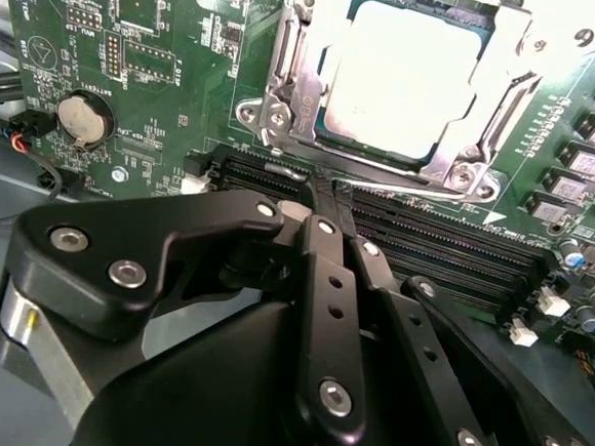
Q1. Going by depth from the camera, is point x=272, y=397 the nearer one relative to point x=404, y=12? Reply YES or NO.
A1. YES

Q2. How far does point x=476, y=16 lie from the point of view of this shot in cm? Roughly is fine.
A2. 12cm

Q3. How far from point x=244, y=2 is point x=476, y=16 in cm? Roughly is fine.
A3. 7cm

